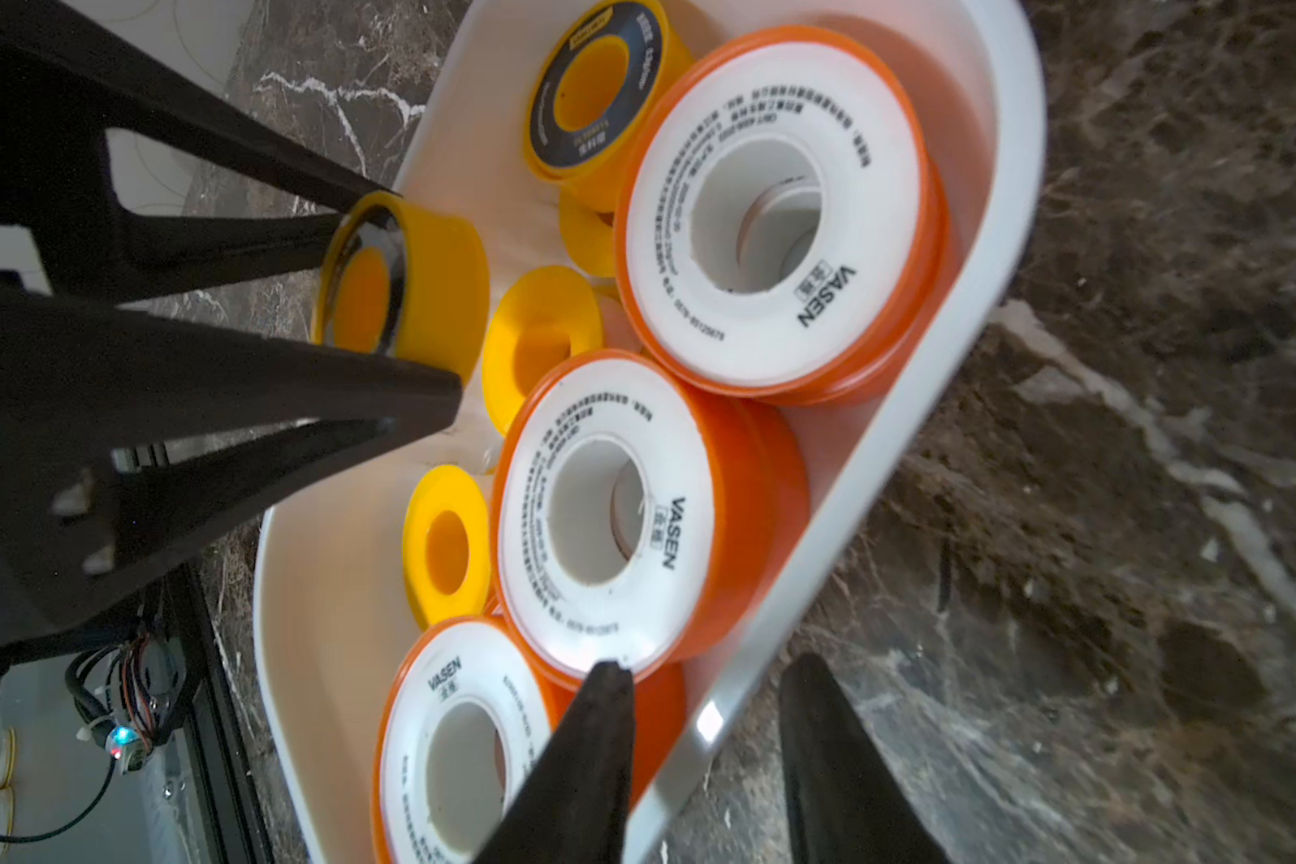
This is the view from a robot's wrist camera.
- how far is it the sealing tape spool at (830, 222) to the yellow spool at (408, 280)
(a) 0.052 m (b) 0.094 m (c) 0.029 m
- b
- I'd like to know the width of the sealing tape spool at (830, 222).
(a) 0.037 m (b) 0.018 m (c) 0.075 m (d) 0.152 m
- c
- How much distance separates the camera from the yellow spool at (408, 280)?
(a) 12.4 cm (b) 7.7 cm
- a
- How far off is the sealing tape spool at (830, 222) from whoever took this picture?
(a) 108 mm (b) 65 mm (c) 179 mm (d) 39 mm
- a
